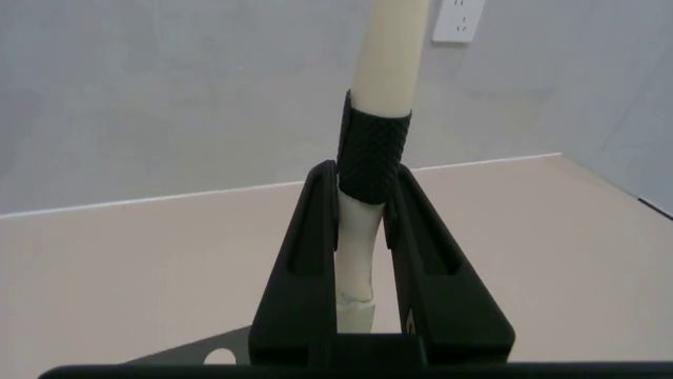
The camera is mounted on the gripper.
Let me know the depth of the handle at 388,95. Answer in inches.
3
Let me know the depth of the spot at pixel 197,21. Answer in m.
0.41
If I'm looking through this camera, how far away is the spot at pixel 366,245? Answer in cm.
11
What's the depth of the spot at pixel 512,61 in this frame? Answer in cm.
62
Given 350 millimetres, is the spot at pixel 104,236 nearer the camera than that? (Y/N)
N
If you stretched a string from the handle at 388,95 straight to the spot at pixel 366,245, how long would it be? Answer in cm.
5
